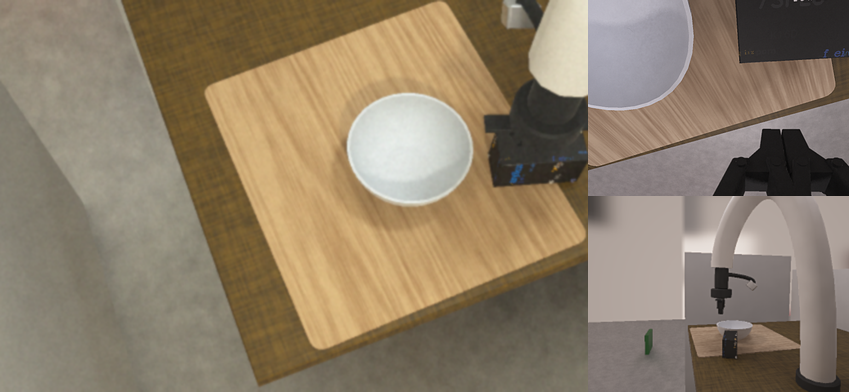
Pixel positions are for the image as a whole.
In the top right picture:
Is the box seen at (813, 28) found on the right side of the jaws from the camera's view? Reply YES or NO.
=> YES
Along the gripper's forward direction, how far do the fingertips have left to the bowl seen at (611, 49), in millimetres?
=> 110 millimetres
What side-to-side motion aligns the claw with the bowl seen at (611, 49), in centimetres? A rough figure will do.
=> Left 14 centimetres
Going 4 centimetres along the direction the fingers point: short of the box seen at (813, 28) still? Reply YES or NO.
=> YES
